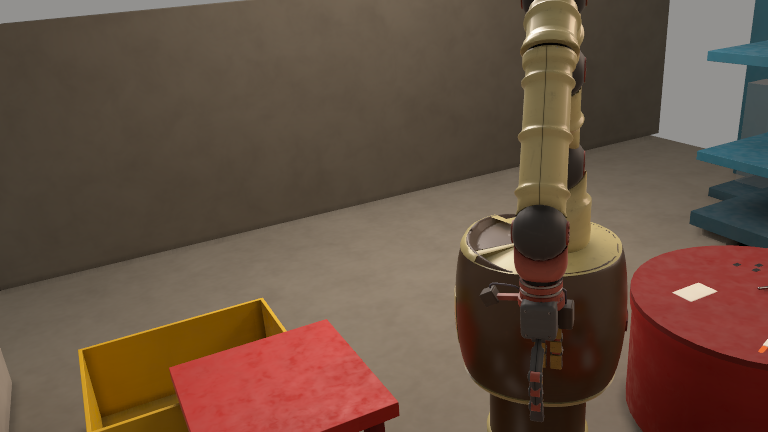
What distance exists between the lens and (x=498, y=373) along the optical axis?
1462 mm

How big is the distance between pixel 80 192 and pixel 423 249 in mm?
1967

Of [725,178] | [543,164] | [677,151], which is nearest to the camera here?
[543,164]

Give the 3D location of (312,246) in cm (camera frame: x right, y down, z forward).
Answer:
(-42.8, 18.3, 389.1)

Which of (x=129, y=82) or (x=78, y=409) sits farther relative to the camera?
(x=129, y=82)

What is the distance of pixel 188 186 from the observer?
12.895 ft

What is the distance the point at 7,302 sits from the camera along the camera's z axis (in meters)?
3.488

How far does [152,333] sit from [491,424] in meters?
1.408

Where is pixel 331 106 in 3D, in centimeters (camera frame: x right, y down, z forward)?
(-33.9, -70.6, 419.2)

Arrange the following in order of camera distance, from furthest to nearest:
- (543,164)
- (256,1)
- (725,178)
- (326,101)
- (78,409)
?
1. (725,178)
2. (326,101)
3. (256,1)
4. (78,409)
5. (543,164)

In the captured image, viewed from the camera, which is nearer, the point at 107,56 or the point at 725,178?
the point at 107,56

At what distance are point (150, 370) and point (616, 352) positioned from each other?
1.797 meters

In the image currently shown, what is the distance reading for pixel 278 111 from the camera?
404.3 centimetres

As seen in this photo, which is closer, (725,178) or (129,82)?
(129,82)

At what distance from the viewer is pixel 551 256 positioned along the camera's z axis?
36.51 inches

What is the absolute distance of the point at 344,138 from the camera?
430.1 cm

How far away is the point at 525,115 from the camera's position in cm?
97.5

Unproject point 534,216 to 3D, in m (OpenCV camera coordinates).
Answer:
(0.213, 0.001, 0.918)

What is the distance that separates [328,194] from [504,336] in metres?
3.055

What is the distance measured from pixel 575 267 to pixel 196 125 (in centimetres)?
297.4

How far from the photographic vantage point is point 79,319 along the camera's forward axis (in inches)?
128.10

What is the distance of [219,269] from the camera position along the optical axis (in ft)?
12.086

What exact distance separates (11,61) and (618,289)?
323.5 centimetres
